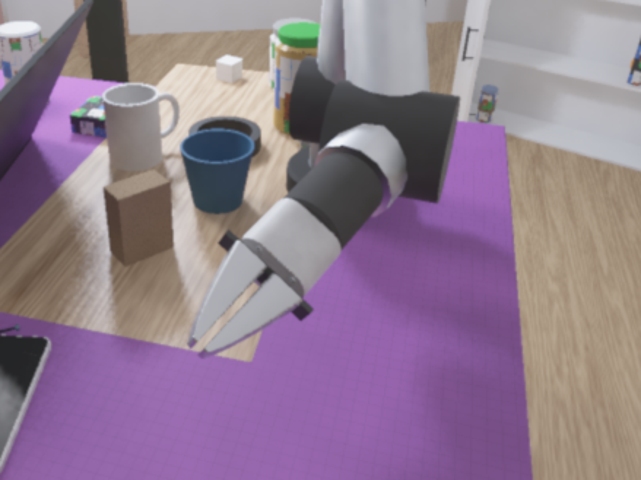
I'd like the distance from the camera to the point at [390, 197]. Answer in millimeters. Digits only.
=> 609
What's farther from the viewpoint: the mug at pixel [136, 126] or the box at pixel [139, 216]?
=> mug
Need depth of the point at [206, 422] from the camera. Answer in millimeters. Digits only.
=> 561
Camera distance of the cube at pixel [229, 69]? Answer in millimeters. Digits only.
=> 1135
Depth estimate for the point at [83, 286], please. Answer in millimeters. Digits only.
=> 685
